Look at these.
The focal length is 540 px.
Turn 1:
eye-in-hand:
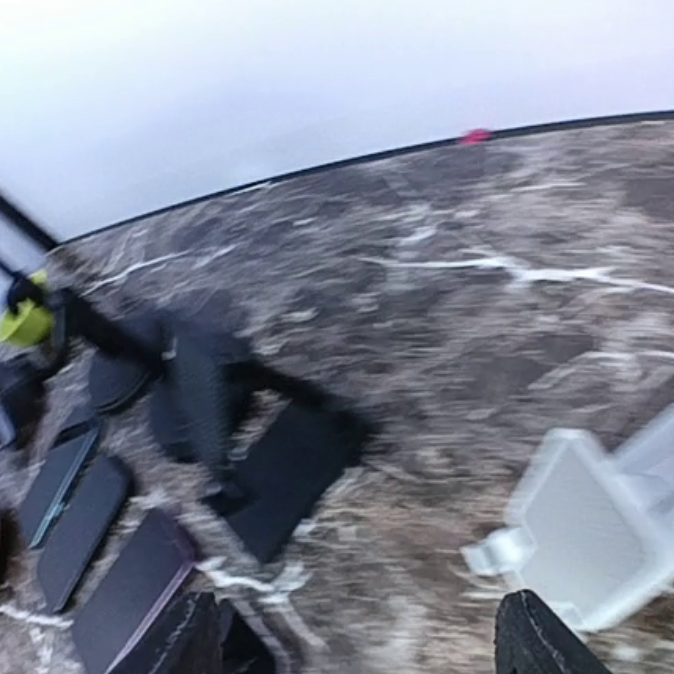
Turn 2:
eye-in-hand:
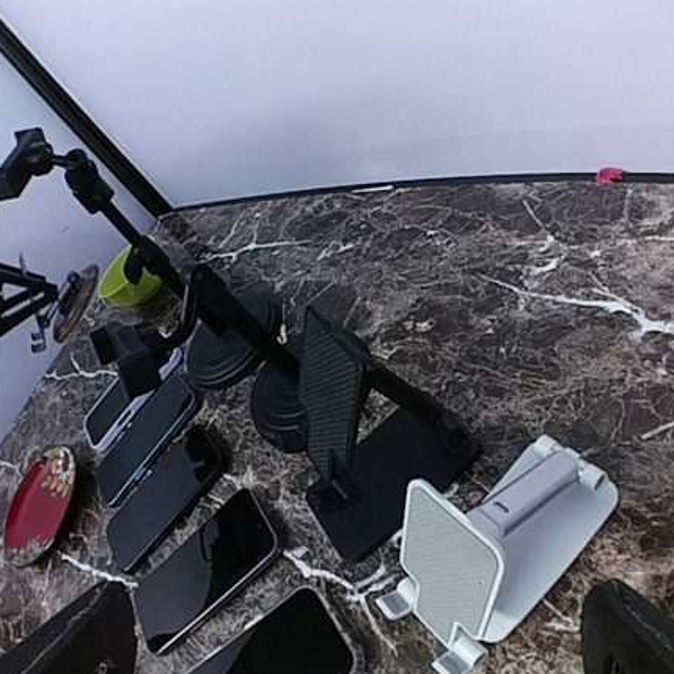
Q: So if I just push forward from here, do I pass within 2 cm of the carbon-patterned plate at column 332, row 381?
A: No
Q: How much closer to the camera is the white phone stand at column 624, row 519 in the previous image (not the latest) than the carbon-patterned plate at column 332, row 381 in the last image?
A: 11.5 cm
